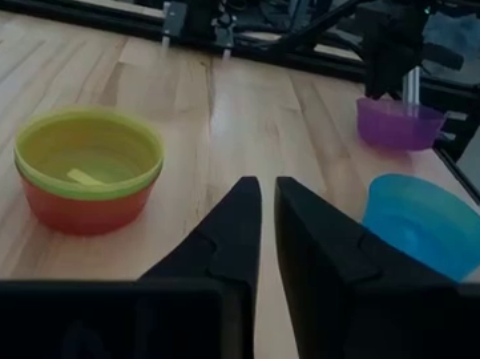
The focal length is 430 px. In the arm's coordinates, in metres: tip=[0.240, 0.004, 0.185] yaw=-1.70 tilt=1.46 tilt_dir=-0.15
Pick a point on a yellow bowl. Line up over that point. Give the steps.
Yellow bowl: at (88, 150)
Spot straight below the gripper: below the picture
Offset right in the picture ≈ -0.114 m
Offset up in the picture ≈ 0.249 m
Picture right, in the arm's axes = (cos(yaw), sin(yaw)) = (cos(-1.70), sin(-1.70)) = (-0.129, -0.992)
Picture up, in the arm's axes = (-sin(yaw), cos(yaw)) = (0.992, -0.129)
Move = offset right × picture right + offset up × picture up = -0.114 × (-0.129, -0.992) + 0.249 × (0.992, -0.129) = (0.262, 0.081) m
Goal = tip + move = (0.240, 0.004) + (0.262, 0.081) = (0.502, 0.085) m
Distance to move = √(0.262² + 0.081²) = 0.274 m
Lined up before moving (within 0.02 m)? 0.274 ≥ 0.02, so no
